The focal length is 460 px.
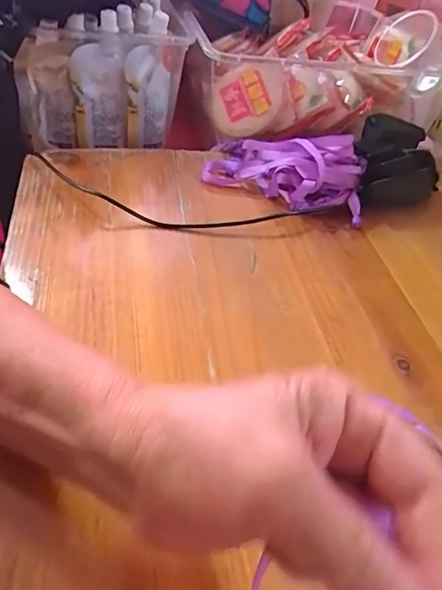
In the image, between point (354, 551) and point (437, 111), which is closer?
point (354, 551)

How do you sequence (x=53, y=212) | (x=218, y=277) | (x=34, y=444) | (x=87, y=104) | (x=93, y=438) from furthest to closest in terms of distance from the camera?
1. (x=87, y=104)
2. (x=53, y=212)
3. (x=218, y=277)
4. (x=34, y=444)
5. (x=93, y=438)

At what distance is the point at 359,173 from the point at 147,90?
246mm

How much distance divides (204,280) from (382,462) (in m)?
0.23

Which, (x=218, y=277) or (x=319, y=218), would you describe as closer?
(x=218, y=277)

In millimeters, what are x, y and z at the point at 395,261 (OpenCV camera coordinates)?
(153, -29, 405)

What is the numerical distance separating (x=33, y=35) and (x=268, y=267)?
0.32 metres

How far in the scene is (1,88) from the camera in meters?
0.43

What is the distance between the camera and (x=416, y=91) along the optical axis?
56.5 centimetres

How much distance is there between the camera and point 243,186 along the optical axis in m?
0.45

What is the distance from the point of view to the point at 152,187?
0.44m

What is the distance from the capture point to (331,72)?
0.55 m

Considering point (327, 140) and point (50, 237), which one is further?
point (327, 140)

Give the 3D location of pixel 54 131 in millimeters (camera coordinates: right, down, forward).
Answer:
(-185, -181, 514)

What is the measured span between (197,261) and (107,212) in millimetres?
92

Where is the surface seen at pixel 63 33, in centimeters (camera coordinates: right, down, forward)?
(-15.1, -25.2, 44.5)

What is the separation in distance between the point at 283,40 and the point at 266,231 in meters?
0.41

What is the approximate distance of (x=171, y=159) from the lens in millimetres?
473

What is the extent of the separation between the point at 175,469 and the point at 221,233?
280 mm

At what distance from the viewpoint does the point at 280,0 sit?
0.70 meters

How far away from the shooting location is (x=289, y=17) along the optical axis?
73.2 cm

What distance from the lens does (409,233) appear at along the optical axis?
0.44 metres

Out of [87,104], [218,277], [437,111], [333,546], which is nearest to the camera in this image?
[333,546]
